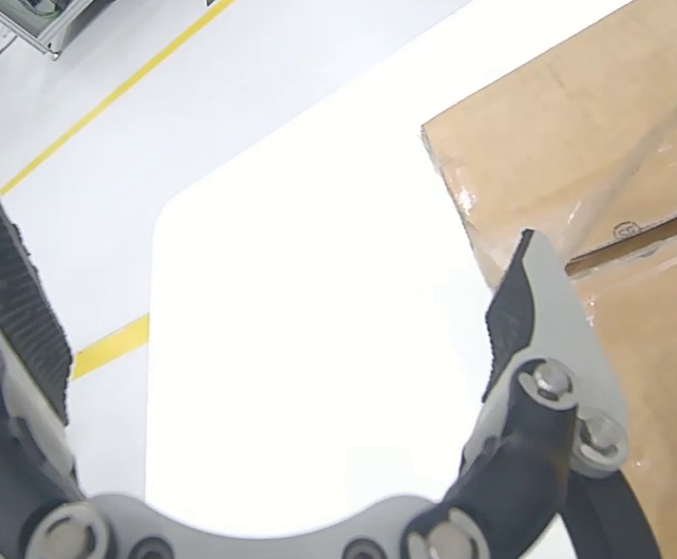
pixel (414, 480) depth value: 39.7 cm
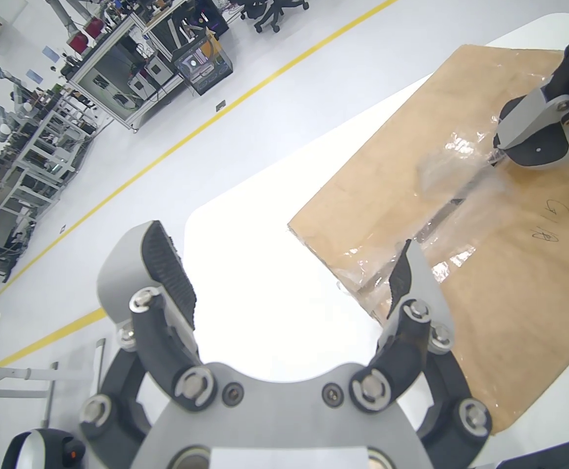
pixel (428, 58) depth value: 129.7 cm
